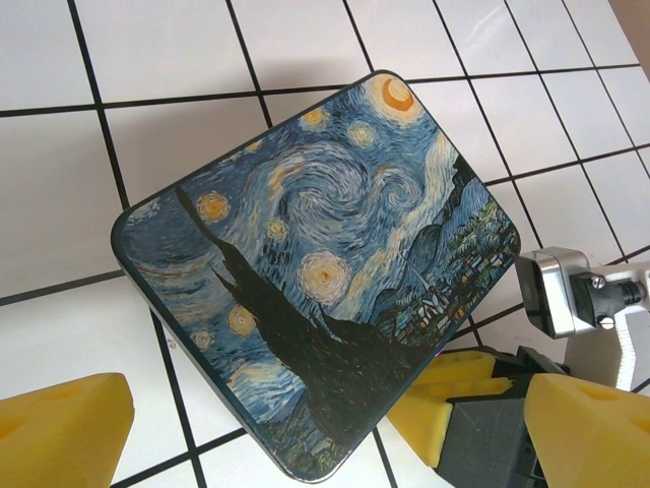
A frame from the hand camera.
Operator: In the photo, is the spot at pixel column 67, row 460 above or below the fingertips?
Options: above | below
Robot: below
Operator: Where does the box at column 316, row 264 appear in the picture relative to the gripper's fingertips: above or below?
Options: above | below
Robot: above
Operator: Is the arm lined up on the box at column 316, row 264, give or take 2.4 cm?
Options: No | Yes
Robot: Yes
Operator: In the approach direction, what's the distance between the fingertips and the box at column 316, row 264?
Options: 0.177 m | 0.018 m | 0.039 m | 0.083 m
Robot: 0.083 m
